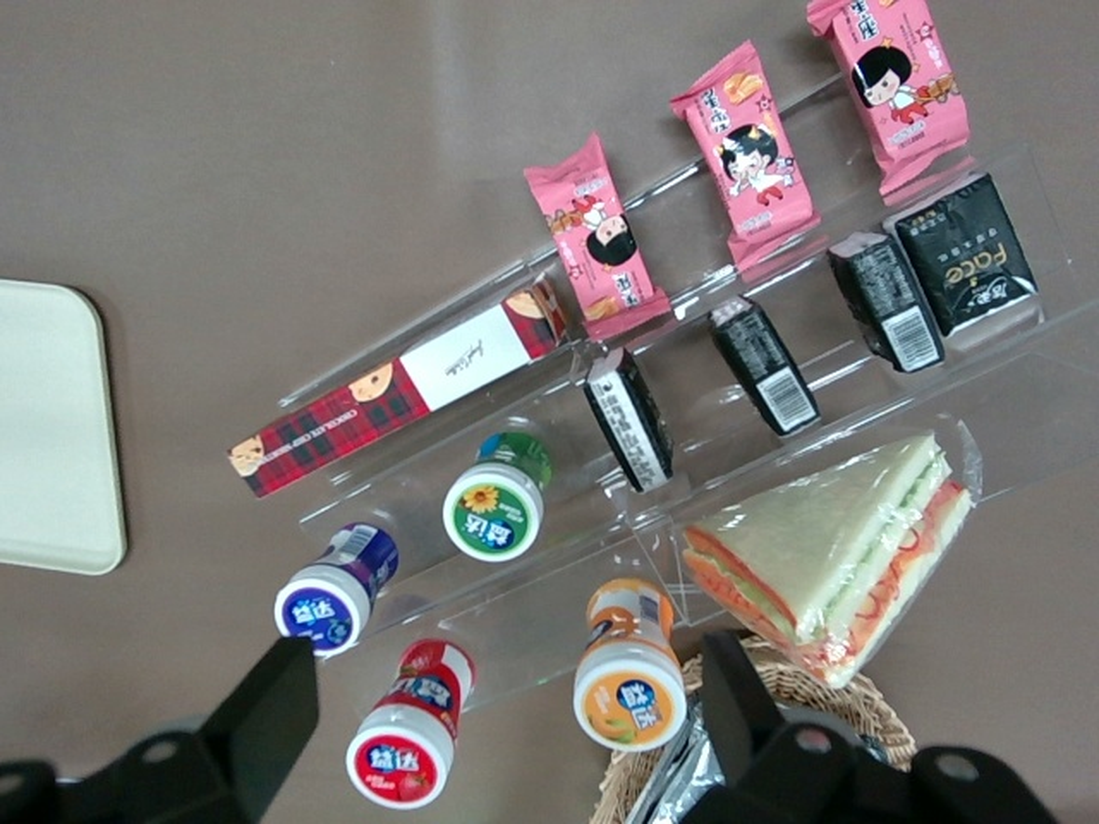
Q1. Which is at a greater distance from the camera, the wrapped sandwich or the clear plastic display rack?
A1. The clear plastic display rack

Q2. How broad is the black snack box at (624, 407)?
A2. Around 3.3 cm

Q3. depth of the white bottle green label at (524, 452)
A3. Around 41.9 cm

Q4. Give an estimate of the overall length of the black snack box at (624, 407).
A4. Around 8.1 cm

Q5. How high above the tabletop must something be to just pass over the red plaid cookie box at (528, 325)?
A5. Around 11.4 cm

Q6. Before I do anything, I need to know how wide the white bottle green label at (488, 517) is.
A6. Around 4.3 cm

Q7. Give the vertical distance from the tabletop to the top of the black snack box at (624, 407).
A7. Around 14.6 cm

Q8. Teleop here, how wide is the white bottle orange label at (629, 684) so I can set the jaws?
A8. Around 4.7 cm

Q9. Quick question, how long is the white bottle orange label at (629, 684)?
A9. Around 9.1 cm

